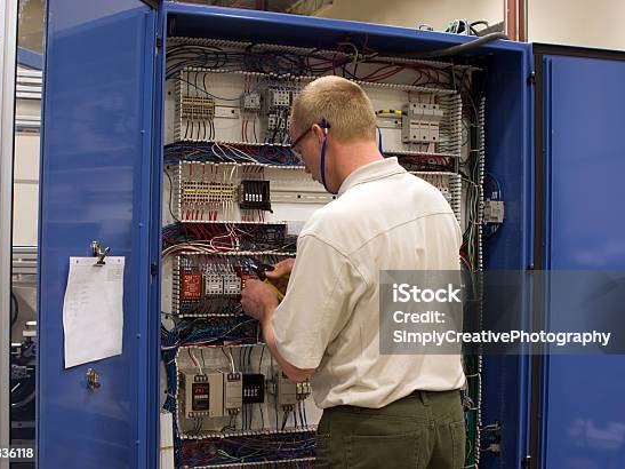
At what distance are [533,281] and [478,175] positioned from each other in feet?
1.77

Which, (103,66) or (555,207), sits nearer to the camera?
(103,66)

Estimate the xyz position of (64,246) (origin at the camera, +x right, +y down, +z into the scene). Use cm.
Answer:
(-62, 3, 184)

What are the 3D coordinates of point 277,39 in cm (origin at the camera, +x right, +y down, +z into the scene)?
(-14, -76, 286)

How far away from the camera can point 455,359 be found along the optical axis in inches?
71.2

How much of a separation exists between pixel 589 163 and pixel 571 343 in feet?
2.30

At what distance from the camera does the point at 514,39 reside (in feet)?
11.7

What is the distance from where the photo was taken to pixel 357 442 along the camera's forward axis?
65.4 inches

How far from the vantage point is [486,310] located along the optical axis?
3053 millimetres

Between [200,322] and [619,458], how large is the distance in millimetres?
1707

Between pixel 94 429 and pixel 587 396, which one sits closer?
pixel 94 429

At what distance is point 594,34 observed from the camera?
12.2ft

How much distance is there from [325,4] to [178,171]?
2.25 metres

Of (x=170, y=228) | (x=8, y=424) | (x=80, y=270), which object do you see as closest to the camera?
(x=8, y=424)

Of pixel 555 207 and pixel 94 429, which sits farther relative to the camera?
pixel 555 207

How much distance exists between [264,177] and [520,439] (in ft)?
4.66

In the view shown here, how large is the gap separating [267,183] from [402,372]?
1.36 m

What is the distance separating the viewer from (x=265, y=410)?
2.92 metres

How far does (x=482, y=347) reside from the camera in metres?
3.14

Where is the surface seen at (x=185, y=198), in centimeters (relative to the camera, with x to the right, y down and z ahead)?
(-48, -14, 277)

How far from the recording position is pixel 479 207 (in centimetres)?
312

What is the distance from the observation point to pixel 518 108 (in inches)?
114

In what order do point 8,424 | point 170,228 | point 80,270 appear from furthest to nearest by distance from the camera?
point 170,228 → point 80,270 → point 8,424
